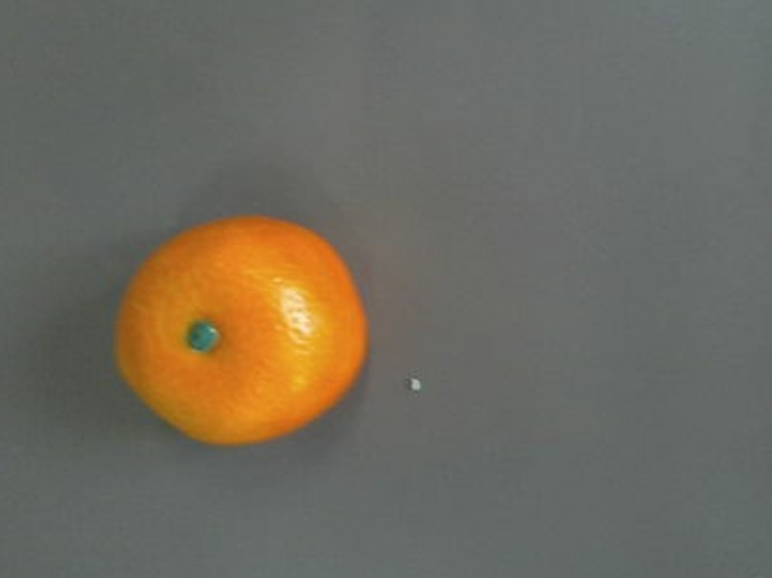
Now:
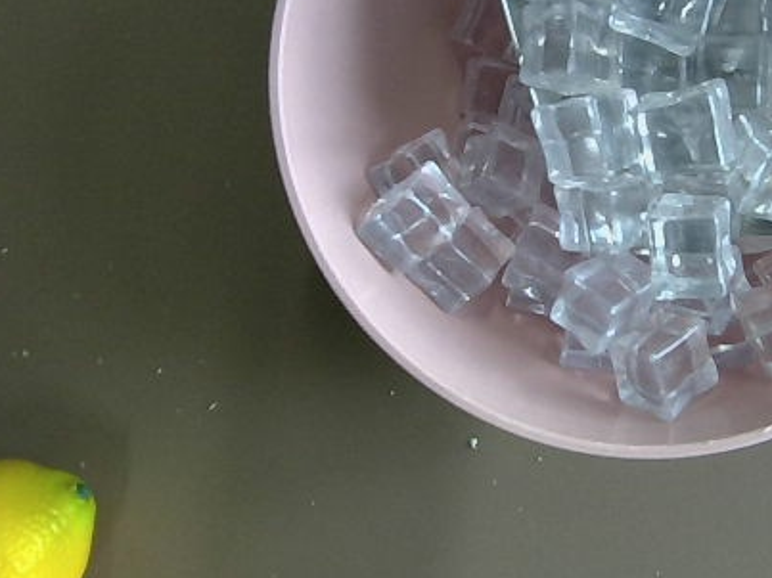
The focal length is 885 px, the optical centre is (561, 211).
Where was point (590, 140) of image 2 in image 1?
out of view
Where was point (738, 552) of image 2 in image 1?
out of view
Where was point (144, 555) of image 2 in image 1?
out of view
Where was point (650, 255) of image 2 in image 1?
out of view
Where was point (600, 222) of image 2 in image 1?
out of view
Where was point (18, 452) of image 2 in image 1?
out of view
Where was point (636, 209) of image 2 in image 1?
out of view
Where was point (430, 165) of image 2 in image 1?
out of view
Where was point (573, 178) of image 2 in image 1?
out of view
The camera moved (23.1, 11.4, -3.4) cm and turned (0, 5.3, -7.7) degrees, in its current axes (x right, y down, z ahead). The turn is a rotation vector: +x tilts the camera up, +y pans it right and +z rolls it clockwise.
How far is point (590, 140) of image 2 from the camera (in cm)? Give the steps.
In image 1: out of view, so can't triangulate
Estimated depth: about 24.4 cm
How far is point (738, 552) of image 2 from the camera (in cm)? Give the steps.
In image 1: out of view, so can't triangulate
Estimated depth: about 33.0 cm
